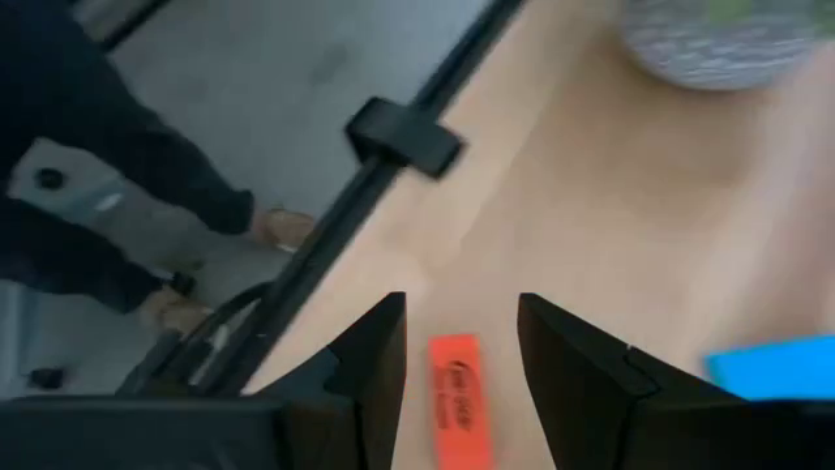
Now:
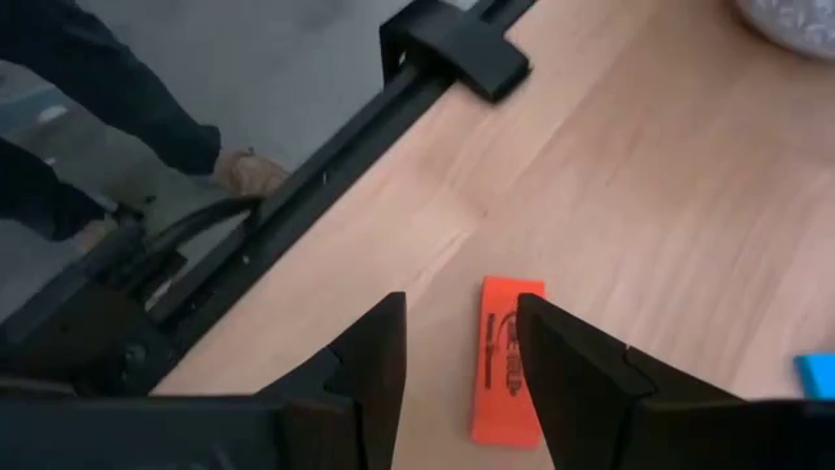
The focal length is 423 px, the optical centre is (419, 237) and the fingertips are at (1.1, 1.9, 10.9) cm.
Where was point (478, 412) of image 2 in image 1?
[437, 447]
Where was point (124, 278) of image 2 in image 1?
[173, 370]
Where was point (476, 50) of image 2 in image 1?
[418, 139]
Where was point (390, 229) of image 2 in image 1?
[366, 295]
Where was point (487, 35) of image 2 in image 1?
[425, 125]
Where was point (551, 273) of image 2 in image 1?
[485, 325]
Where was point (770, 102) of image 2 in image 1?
[671, 138]
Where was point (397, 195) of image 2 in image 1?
[370, 265]
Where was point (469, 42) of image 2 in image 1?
[411, 133]
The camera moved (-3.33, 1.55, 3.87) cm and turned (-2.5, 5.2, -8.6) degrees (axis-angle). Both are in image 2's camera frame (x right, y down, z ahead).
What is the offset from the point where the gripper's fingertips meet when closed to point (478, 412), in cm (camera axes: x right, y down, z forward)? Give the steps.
Same point in image 1: (437, 447)
Lens distortion: small
With the camera's turn undone = (437, 447) rotated by (2.5, -5.2, 8.6) degrees = (369, 423)
Disparity in x = 369 - 478 = -109 px
Pixels from centre = 369 - 419 = -50 px
Depth = (focal length * move right - pixels from centre * move ahead) / disparity = (423 * (-3.33) - (-50) * 3.87) / (-109) = (-1408.59 - (-193.5)) / (-109) = -1215.09 / (-109) = 11.1 cm
Right of the camera = (x - centre x) * depth / focal length = (478 - 419) * 11.1 / 423 = 1.5 cm
Down from the camera = (y - centre y) * depth / focal length = (412 - 237) * 11.1 / 423 = 4.6 cm
Offset = (right, down, depth) - fingertips = (1.5, 4.6, 11.1) - (1.1, 1.9, 10.9) = (0.4, 2.7, 0.2) cm
Between the fingers? no
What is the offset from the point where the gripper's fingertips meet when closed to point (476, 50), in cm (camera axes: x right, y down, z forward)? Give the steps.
Same point in image 1: (418, 139)
Lens distortion: small
With the camera's turn undone = (418, 139) rotated by (2.5, -5.2, 8.6) degrees = (396, 117)
Disparity in x = 396 - 476 = -80 px
Pixels from centre = 396 - 419 = -23 px
Depth = (focal length * move right - pixels from centre * move ahead) / disparity = (423 * (-3.33) - (-23) * 3.87) / (-80) = (-1408.59 - (-89.01)) / (-80) = -1319.58 / (-80) = 16.5 cm
Right of the camera = (x - centre x) * depth / focal length = (476 - 419) * 16.5 / 423 = 2.2 cm
Down from the camera = (y - centre y) * depth / focal length = (50 - 237) * 16.5 / 423 = -7.3 cm
Offset = (right, down, depth) - fingertips = (2.2, -7.3, 16.5) - (1.1, 1.9, 10.9) = (1.1, -9.2, 5.6) cm
Between the fingers? no
